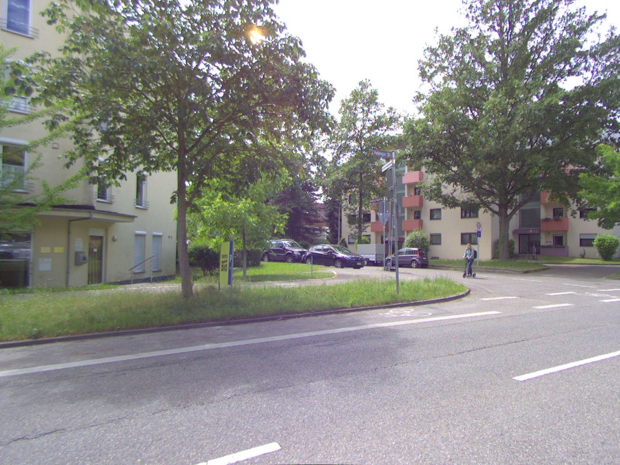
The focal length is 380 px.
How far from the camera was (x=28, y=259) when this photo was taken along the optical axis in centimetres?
1494

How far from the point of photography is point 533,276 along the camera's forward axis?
1810 cm

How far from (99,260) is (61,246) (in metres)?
2.39

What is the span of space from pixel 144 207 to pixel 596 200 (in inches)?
971

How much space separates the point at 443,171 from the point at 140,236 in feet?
91.5

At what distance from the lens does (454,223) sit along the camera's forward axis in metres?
40.8

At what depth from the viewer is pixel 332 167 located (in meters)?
36.3

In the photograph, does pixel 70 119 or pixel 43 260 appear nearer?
pixel 70 119

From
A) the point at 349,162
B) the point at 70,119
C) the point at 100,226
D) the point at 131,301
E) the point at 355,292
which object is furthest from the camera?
the point at 349,162

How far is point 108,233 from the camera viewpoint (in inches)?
711

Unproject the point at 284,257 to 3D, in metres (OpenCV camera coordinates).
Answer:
(-1.76, 1.65, 26.31)

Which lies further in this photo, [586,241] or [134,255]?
[586,241]

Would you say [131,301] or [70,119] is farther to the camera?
[131,301]

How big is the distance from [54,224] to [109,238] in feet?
9.33

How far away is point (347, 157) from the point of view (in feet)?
112

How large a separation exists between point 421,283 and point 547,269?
654 inches

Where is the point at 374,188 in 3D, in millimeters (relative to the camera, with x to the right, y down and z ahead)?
(5903, -3862, 34689)

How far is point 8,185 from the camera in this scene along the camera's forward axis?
12672 millimetres

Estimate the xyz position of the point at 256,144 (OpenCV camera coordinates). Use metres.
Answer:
(-1.32, -2.10, 9.48)

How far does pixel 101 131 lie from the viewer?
24.2 feet

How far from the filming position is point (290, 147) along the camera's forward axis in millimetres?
10626

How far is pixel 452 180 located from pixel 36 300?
33.5m

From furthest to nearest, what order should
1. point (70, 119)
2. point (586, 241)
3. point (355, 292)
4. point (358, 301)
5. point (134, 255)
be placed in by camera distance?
point (586, 241) > point (134, 255) > point (355, 292) > point (358, 301) > point (70, 119)
